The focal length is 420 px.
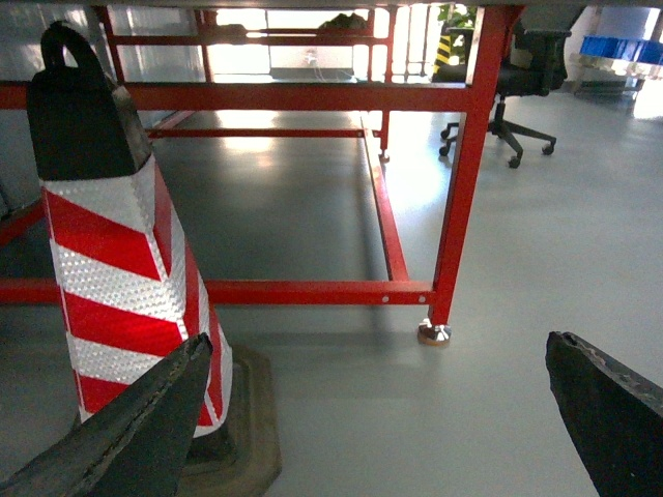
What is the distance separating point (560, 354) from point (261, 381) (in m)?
0.82

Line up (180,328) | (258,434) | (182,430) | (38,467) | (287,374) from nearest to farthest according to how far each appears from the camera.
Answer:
(38,467) < (182,430) < (180,328) < (258,434) < (287,374)

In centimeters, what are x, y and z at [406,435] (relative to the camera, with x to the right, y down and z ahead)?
(12.8, 34.0, 78.7)

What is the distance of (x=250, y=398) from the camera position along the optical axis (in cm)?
81.3

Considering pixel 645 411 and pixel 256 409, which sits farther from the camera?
pixel 256 409

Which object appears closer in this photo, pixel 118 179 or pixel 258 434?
pixel 118 179

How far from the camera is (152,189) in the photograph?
0.54 meters

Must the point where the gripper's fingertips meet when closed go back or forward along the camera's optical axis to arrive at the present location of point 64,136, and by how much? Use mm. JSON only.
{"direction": "forward", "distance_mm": 358}

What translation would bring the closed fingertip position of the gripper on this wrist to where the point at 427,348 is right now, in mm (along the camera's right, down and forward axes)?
(201, 195, 886)

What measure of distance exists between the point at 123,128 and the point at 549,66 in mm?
2115

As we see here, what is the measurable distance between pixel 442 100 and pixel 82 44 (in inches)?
20.13

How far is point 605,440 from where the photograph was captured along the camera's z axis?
81mm

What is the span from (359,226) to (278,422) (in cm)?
87.5

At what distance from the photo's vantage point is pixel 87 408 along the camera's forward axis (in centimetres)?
59.8

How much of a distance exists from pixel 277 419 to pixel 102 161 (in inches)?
21.16

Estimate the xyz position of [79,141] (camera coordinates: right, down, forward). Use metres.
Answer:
(-0.292, -0.130, 0.464)

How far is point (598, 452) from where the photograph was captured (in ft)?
0.27

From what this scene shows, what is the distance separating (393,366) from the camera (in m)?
0.94

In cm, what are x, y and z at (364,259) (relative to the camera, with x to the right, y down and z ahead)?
(8.0, 0.8, 133.7)

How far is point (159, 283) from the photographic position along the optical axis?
21.36 inches

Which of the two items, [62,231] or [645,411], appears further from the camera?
[62,231]

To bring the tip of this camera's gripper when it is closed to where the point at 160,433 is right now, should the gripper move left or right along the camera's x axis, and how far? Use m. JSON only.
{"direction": "left", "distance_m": 0.042}

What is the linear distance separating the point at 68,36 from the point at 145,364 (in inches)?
16.42

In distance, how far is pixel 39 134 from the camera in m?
0.46

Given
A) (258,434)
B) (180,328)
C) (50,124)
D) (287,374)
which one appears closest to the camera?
(50,124)

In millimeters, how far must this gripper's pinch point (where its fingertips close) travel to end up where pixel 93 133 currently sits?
490

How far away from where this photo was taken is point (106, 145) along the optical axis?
0.47 meters
